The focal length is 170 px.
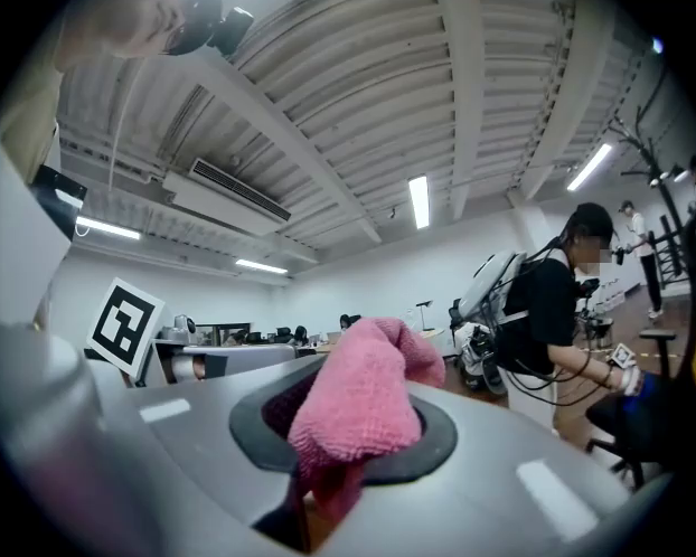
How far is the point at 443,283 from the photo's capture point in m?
2.96

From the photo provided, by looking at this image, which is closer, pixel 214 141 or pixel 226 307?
pixel 214 141

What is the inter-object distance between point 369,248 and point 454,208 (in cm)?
187.8

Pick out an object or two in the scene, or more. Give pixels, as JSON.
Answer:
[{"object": "cloth", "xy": [357, 414]}]

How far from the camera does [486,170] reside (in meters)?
1.96

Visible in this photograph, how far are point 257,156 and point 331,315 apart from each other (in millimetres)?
3346

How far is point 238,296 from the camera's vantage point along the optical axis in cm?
383.3

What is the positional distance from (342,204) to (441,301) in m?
2.46

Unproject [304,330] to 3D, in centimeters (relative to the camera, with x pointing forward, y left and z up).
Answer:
(301.8, 79.9, -97.0)

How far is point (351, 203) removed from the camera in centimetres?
220.8

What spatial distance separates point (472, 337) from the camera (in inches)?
61.33

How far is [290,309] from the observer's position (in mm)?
4460

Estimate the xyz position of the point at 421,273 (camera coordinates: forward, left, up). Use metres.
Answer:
(3.160, -1.437, 0.096)

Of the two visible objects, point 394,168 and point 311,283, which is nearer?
point 394,168

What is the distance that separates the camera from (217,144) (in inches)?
44.94

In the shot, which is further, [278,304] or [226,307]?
[278,304]

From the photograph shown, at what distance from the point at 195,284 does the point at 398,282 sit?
4.33 meters

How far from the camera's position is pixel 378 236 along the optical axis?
3292 mm
